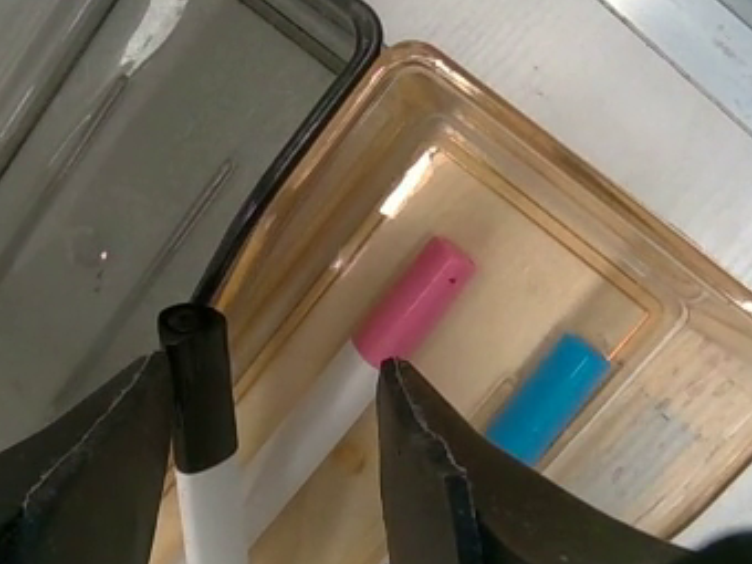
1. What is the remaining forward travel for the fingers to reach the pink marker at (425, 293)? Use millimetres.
34
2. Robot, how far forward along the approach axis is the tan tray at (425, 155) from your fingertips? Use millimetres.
63
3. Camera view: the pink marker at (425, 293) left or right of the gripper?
right
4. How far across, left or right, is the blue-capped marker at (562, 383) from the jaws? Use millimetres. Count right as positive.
61
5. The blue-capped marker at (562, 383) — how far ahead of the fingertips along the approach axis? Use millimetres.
21
